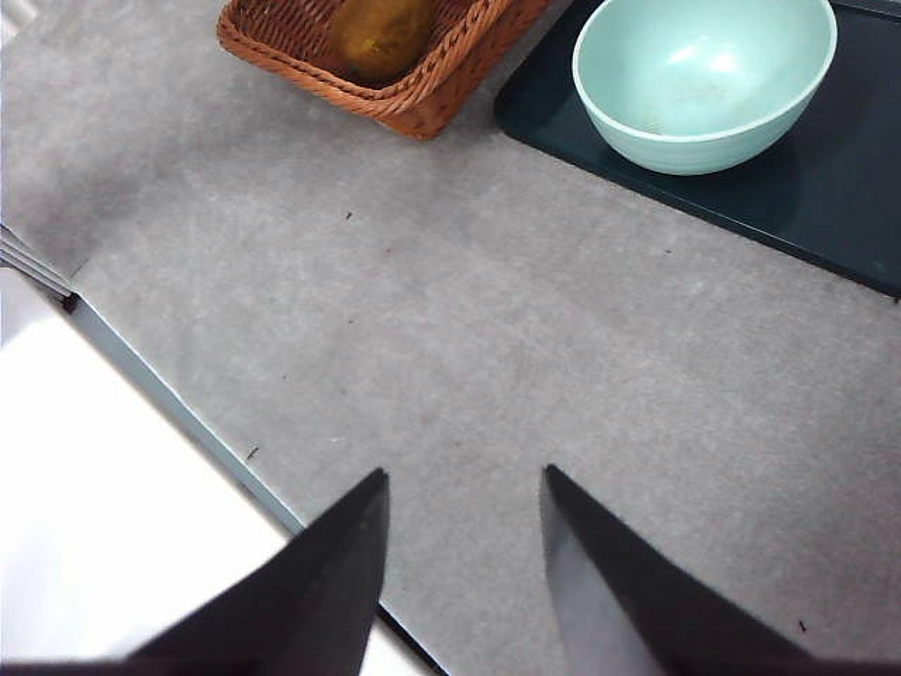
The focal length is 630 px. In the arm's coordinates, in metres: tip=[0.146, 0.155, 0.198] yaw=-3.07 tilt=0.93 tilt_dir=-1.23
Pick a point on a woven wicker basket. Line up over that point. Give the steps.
Woven wicker basket: pixel (279, 35)
Where the gripper would land: (600, 600)
Gap right in the picture ≈ -0.183 m
Gap up in the picture ≈ 0.375 m
Picture right, in the arm's axes = (cos(yaw), sin(yaw)) = (cos(-3.07), sin(-3.07)) = (-0.997, -0.072)
Picture up, in the arm's axes = (-sin(yaw), cos(yaw)) = (0.072, -0.997)
Move = gap right × picture right + gap up × picture up = -0.183 × (-0.997, -0.072) + 0.375 × (0.072, -0.997) = (0.209, -0.361) m
Target = tip + move = (0.146, 0.155) + (0.209, -0.361) = (0.355, -0.206) m
Distance to move = √(0.209² + (-0.361)²) = 0.417 m
Already lined up (within 0.02 m)? 0.417 ≥ 0.02, so no
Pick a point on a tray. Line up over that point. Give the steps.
Tray: pixel (814, 197)
Where the gripper would land: (600, 600)
Gap right in the picture ≈ 0.125 m
Gap up in the picture ≈ 0.182 m
Picture right, in the arm's axes = (cos(yaw), sin(yaw)) = (cos(-3.07), sin(-3.07)) = (-0.997, -0.072)
Picture up, in the arm's axes = (-sin(yaw), cos(yaw)) = (0.072, -0.997)
Move = gap right × picture right + gap up × picture up = 0.125 × (-0.997, -0.072) + 0.182 × (0.072, -0.997) = (-0.112, -0.190) m
Target = tip + move = (0.146, 0.155) + (-0.112, -0.190) = (0.034, -0.035) m
Distance to move = √((-0.112)² + (-0.190)²) = 0.221 m
Already lined up (within 0.02 m)? 0.221 ≥ 0.02, so no
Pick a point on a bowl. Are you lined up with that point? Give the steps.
Bowl: pixel (690, 85)
Where the gripper would land: (600, 600)
Gap right in the picture ≈ 0.080 m
Gap up in the picture ≈ 0.267 m
Picture right, in the arm's axes = (cos(yaw), sin(yaw)) = (cos(-3.07), sin(-3.07)) = (-0.997, -0.072)
Picture up, in the arm's axes = (-sin(yaw), cos(yaw)) = (0.072, -0.997)
Move = gap right × picture right + gap up × picture up = 0.080 × (-0.997, -0.072) + 0.267 × (0.072, -0.997) = (-0.061, -0.272) m
Target = tip + move = (0.146, 0.155) + (-0.061, -0.272) = (0.085, -0.117) m
Distance to move = √((-0.061)² + (-0.272)²) = 0.279 m
Lined up (within 0.02 m)? 0.279 ≥ 0.02, so no
